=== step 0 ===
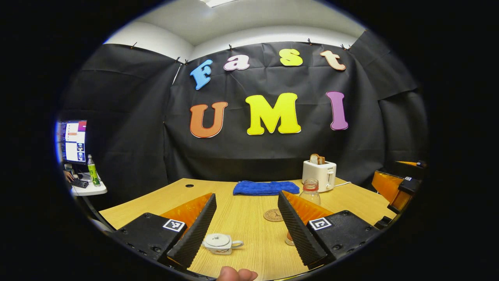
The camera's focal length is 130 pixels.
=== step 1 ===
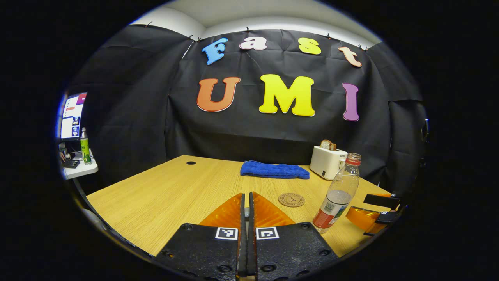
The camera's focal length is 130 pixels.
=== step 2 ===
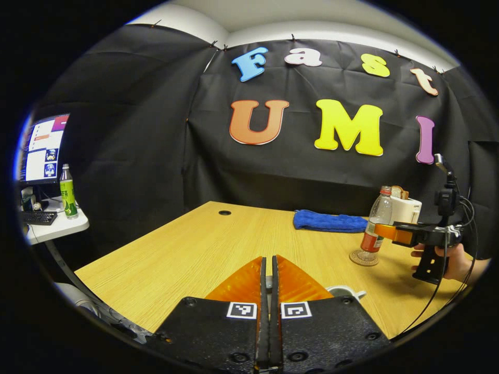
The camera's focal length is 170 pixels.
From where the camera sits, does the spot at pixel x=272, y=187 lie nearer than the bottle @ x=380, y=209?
no
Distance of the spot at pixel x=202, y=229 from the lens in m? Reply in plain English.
It's about 0.50 m away.
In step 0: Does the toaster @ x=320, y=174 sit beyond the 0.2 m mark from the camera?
yes
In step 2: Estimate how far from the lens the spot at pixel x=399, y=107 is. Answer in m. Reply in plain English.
That's 0.49 m.
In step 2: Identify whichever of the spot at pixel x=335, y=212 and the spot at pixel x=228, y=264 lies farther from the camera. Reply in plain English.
I think the spot at pixel x=335, y=212.
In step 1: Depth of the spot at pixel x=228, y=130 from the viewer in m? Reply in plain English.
It's about 0.75 m away.
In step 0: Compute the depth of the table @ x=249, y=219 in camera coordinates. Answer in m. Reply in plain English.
Close to 0.35 m.
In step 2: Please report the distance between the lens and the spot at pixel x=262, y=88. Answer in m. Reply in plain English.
It's about 0.79 m away.
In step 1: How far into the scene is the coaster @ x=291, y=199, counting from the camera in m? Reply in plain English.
0.35 m.
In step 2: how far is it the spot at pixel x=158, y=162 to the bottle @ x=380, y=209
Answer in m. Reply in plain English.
It comes to 0.96 m.
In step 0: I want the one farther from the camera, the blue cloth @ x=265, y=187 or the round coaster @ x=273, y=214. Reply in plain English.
The blue cloth sits farther back.
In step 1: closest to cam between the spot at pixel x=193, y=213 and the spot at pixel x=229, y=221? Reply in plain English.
Should be the spot at pixel x=229, y=221.
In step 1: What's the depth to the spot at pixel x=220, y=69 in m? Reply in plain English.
0.77 m.
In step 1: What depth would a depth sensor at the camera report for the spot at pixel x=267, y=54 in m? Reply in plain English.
Around 0.68 m.
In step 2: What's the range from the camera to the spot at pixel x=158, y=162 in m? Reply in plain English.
About 0.79 m.
